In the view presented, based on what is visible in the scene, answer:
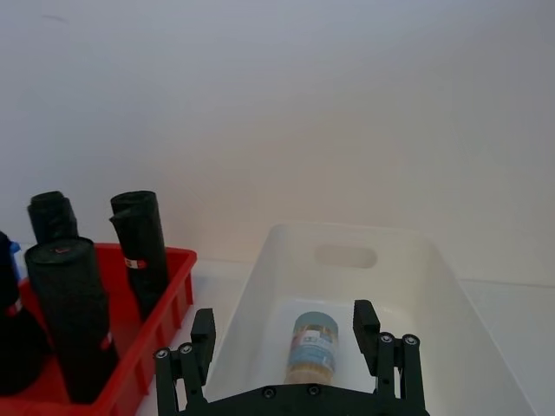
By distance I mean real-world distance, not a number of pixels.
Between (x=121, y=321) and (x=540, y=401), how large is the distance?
463mm

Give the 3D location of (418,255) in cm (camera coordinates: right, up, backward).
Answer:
(16.8, -5.5, -40.2)

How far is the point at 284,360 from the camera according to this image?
0.369 metres

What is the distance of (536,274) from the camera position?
19.81 inches

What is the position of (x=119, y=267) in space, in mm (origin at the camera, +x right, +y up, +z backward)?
(-213, -80, -461)

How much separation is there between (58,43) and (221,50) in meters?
0.228

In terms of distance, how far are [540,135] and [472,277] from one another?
8.73 inches

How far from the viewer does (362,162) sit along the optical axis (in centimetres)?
47.1

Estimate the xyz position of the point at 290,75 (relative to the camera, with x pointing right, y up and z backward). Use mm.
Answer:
(18, 171, -439)

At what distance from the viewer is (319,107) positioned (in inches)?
17.70

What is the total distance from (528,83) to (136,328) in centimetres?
55.8

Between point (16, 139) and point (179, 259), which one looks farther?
point (16, 139)

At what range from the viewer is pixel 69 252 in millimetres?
259

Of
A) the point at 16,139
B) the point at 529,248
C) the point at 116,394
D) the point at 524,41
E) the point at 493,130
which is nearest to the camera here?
the point at 116,394

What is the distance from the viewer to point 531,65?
0.401 meters

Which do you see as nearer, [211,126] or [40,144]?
[211,126]

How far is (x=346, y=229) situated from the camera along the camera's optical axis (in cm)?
42.4

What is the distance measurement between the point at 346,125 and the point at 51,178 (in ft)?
1.527

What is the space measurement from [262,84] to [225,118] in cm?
6.9

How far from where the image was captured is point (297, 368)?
28.4 cm

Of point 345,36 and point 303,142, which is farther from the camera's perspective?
point 303,142

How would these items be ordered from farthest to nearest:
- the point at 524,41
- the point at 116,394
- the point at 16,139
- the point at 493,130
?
the point at 16,139 > the point at 493,130 > the point at 524,41 > the point at 116,394

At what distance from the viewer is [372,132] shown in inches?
17.86
